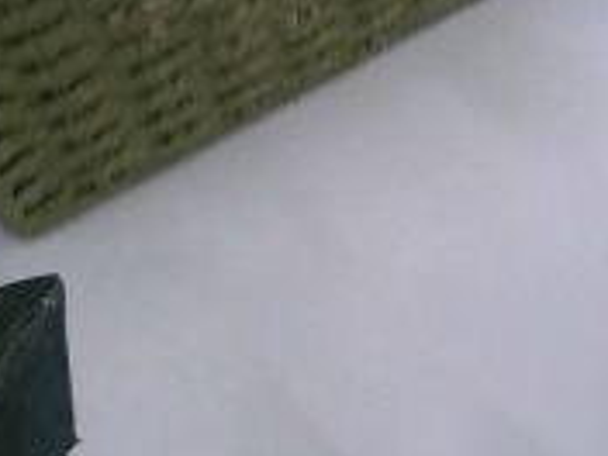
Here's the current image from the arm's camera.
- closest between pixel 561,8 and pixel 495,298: pixel 495,298
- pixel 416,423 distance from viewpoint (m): 0.204
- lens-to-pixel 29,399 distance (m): 0.078
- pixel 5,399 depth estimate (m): 0.073
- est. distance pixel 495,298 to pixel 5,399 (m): 0.173
